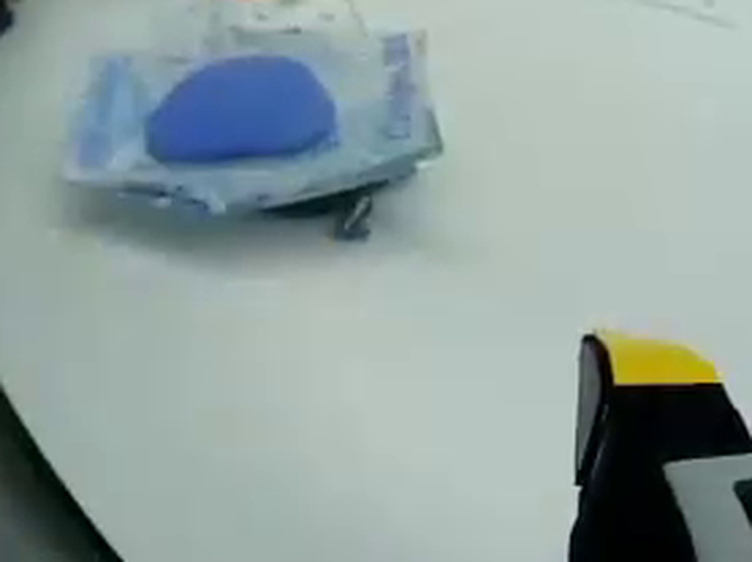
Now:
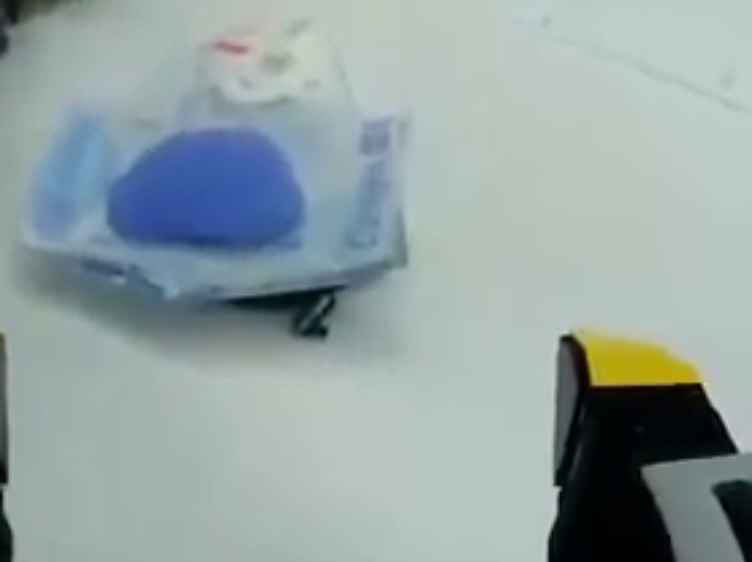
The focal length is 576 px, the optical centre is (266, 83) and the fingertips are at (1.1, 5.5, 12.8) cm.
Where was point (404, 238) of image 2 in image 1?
[436, 130]
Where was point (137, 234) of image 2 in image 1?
[176, 158]
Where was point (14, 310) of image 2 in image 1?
[50, 249]
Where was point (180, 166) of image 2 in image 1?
[213, 92]
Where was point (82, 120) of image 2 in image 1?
[109, 65]
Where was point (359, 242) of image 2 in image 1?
[395, 136]
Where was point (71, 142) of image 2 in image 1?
[101, 85]
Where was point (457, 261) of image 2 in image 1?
[479, 163]
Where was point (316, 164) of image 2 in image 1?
[342, 77]
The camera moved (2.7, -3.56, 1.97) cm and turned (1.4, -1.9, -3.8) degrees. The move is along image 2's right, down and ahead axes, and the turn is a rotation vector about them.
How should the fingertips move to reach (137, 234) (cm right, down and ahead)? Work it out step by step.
In image 1: (176, 158)
Lens distortion: too large to triangulate
Estimated depth ≈ 29.7 cm
Right of the camera ≈ -7.0 cm
Down from the camera ≈ 8.2 cm
Offset = (right, down, depth) − fingertips = (-7.0, 8.2, 29.7) − (1.1, 5.5, 12.8) = (-8.1, 2.7, 16.9) cm
Would closing now pinch that exact spot? no
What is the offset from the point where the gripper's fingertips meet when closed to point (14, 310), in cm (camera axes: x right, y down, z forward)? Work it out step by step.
In image 1: (50, 249)
Lens distortion: too large to triangulate
Estimated depth ≈ 30.0 cm
Right of the camera ≈ -15.0 cm
Down from the camera ≈ 13.6 cm
Offset = (right, down, depth) − fingertips = (-15.0, 13.6, 30.0) − (1.1, 5.5, 12.8) = (-16.1, 8.1, 17.2) cm
Would closing now pinch that exact spot? no
